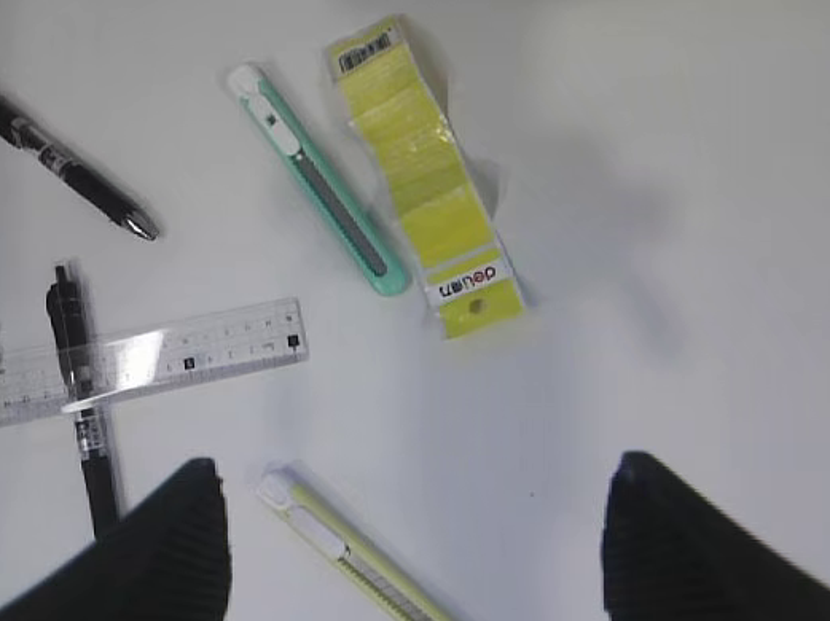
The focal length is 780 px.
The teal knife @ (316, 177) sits 249 mm from the gripper's fingertips.
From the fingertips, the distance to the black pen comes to 295 mm.
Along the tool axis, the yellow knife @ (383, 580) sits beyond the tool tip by 156 mm.
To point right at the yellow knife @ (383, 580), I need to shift 9 mm left and 166 mm down.
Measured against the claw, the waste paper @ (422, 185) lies right.
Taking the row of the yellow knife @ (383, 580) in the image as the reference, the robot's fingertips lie above it.
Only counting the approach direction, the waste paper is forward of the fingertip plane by 230 mm.
